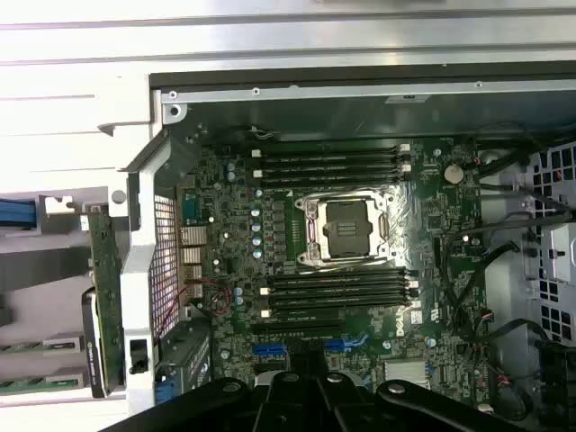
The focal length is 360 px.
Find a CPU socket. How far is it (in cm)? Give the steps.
Position in the image: (346, 222)
Edges: (306, 230), (388, 226)
Size in pixels = √((388 − 306)² + (230 − 226)²) = 82 px
Physical size ≈ 8.3 cm
Distance = focal length × physical size ÷ size in pixels = 360 × 8.3 ÷ 82 = 36.4 cm
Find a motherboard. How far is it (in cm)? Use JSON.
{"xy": [310, 238], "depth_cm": 35.5}
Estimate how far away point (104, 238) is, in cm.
31.2
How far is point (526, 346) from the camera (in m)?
0.369
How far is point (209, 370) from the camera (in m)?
0.341
